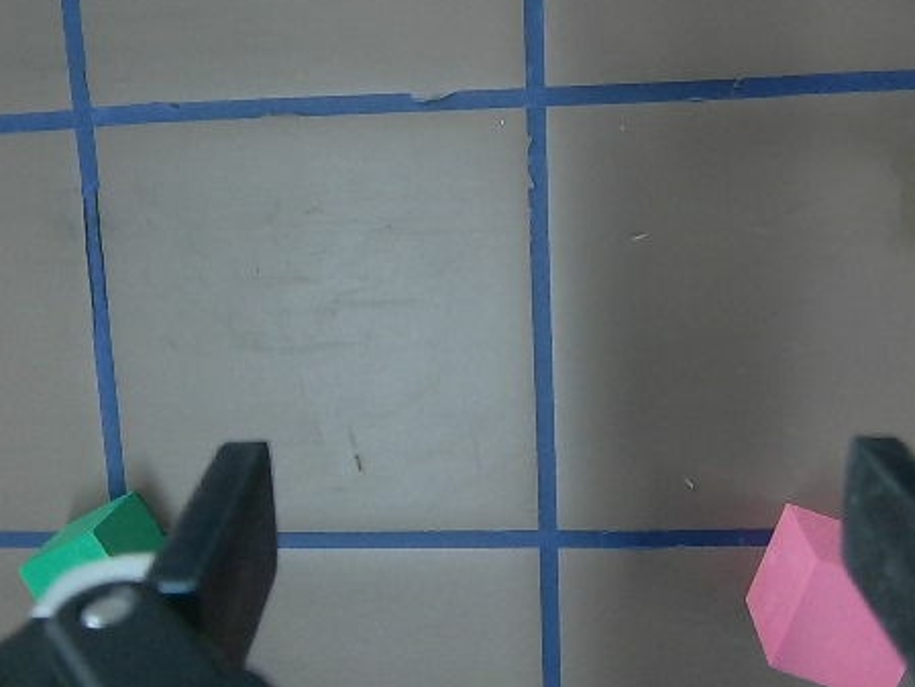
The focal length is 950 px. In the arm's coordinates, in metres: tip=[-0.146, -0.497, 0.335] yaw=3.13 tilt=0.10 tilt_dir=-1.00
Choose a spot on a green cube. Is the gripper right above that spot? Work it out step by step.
Green cube: pixel (121, 526)
Where the gripper would land: (564, 225)
Gap right in the picture ≈ -0.237 m
Gap up in the picture ≈ -0.159 m
Picture right, in the arm's axes = (cos(yaw), sin(yaw)) = (cos(3.13), sin(3.13)) = (-1.000, 0.012)
Picture up, in the arm's axes = (-sin(yaw), cos(yaw)) = (-0.012, -1.000)
Move = gap right · picture right + gap up · picture up = -0.237 · (-1.000, 0.012) + (-0.159) · (-0.012, -1.000) = (0.239, 0.156) m
New position = tip + move = (-0.146, -0.497) + (0.239, 0.156) = (0.093, -0.341) m
Distance to move = √(0.239² + 0.156²) = 0.285 m
Lined up (within 0.02 m)? 0.285 ≥ 0.02, so no
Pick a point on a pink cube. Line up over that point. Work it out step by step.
Pink cube: pixel (814, 622)
Where the gripper would land: (564, 225)
Gap right in the picture ≈ 0.116 m
Gap up in the picture ≈ -0.183 m
Picture right, in the arm's axes = (cos(yaw), sin(yaw)) = (cos(3.13), sin(3.13)) = (-1.000, 0.012)
Picture up, in the arm's axes = (-sin(yaw), cos(yaw)) = (-0.012, -1.000)
Move = gap right · picture right + gap up · picture up = 0.116 · (-1.000, 0.012) + (-0.183) · (-0.012, -1.000) = (-0.114, 0.184) m
New position = tip + move = (-0.146, -0.497) + (-0.114, 0.184) = (-0.260, -0.313) m
Distance to move = √((-0.114)² + 0.184²) = 0.216 m
Already lined up (within 0.02 m)? 0.216 ≥ 0.02, so no
